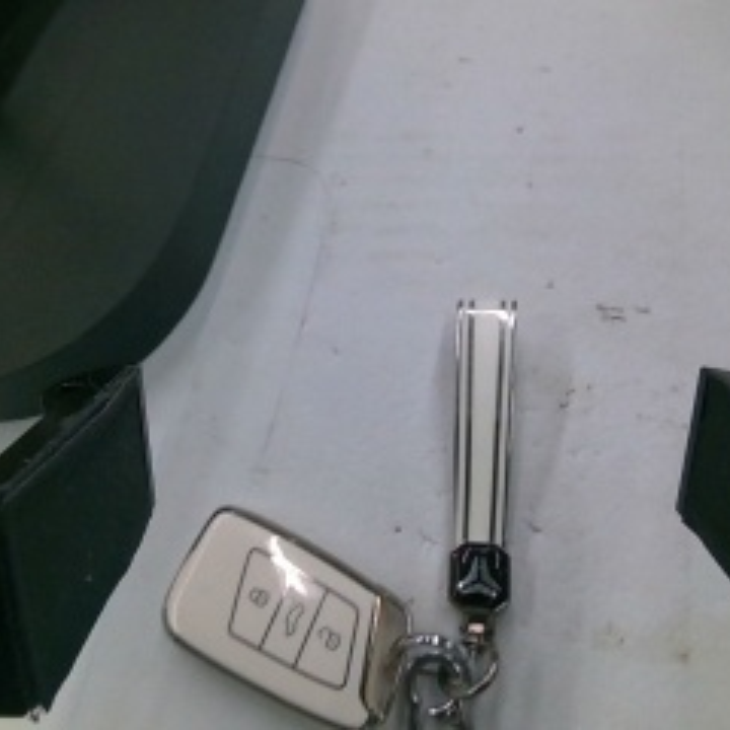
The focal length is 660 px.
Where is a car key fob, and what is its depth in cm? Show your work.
Position in the image: (293, 606)
Edges: (183, 562), (397, 678)
Span in the image = sqrt((397 - 183)**2 + (678 - 562)**2) = 243 px
True span ~ 6.5 cm
Depth = focal length * true span / span in the image = 660 * 6.5 / 243 = 17.7 cm
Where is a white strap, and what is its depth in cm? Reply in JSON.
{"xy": [482, 424], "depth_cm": 19.5}
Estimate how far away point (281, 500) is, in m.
0.20
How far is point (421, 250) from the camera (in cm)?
23.3
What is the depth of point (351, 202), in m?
0.25
